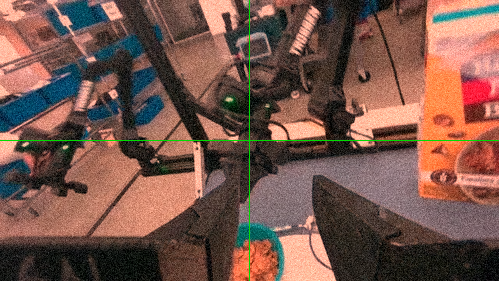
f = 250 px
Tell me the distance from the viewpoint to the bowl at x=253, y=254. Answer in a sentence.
Its depth is about 437 mm.

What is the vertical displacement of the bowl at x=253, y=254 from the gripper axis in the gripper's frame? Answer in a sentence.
Shift 282 mm down to line up.

